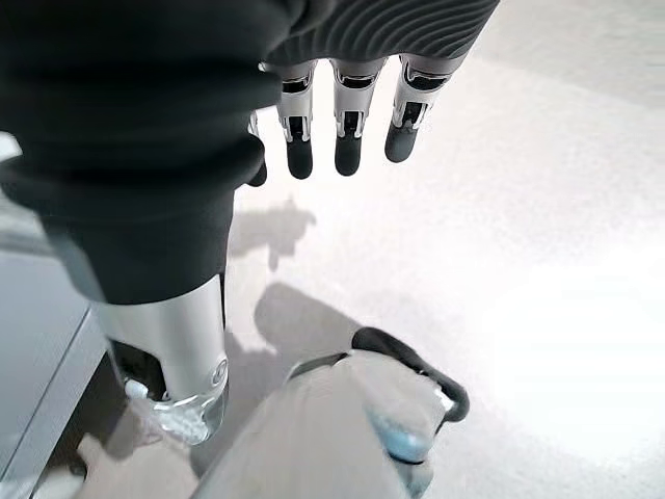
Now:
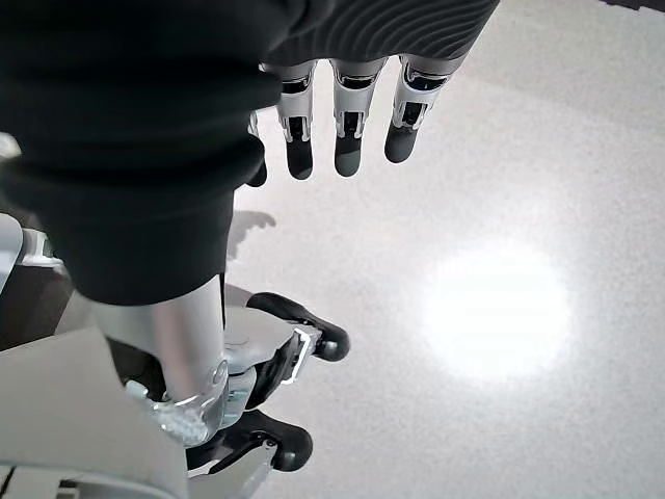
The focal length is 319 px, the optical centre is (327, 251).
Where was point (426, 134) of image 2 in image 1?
[573, 164]
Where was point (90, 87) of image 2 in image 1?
on the gripper
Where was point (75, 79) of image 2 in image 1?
on the gripper
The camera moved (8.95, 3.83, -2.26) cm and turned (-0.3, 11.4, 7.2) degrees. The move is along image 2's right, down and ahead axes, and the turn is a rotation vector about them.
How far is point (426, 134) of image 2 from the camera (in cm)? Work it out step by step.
In image 1: (573, 164)
Lens distortion: small
Corrected for the turn = (573, 164) rotated by (0.3, -11.4, -7.2) degrees = (474, 149)
Parallax in x = 474 - 426 = 48 px
Pixels from centre = 474 - 327 = 147 px
Depth = (focal length * move right - pixels from centre * move ahead) / parallax = (319 * 8.95 - 147 * (-2.26)) / 48 = (2855.05 - (-332.22)) / 48 = 3187.27 / 48 = 66.4 cm
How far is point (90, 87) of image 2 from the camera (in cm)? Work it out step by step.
In image 1: it moves with the camera, so can't triangulate
Depth by eye ~ 3.8 cm
